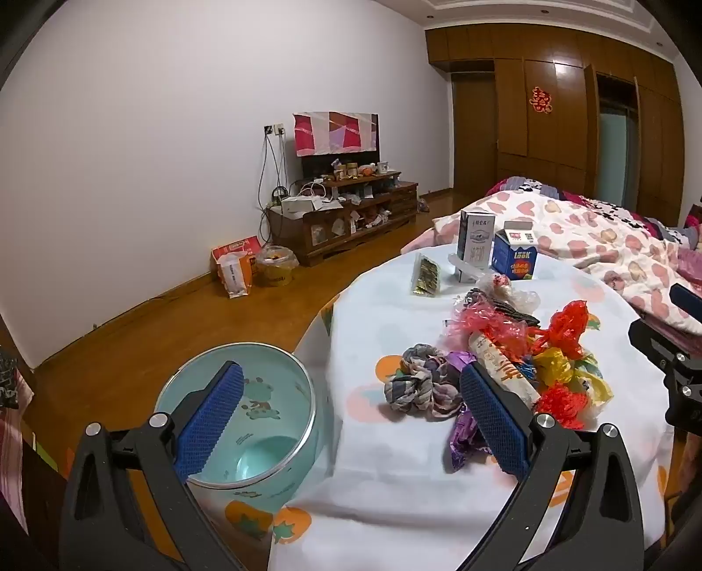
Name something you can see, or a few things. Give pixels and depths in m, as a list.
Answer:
- bin [246,422]: 0.419 m

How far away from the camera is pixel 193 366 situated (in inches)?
13.37

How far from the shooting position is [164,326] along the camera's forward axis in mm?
1418

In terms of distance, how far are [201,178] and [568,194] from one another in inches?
112.35

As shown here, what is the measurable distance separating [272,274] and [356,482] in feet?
5.301

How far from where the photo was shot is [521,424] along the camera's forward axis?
0.064 meters

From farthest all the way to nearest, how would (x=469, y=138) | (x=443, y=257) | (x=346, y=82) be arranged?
(x=469, y=138) → (x=346, y=82) → (x=443, y=257)

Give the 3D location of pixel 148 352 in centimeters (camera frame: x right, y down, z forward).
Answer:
(-116.8, 36.6, 120.7)

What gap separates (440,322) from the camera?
0.376m

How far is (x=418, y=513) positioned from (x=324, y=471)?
0.109 metres

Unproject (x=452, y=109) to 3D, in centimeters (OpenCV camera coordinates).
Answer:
(168.0, -295.7, 353.0)

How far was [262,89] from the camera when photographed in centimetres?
161.3

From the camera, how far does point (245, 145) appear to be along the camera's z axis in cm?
172.8

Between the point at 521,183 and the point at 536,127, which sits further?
the point at 536,127

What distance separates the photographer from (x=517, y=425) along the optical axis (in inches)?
2.52

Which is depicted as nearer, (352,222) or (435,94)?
(352,222)

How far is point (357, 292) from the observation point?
17.86 inches

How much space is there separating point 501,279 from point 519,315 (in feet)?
0.218
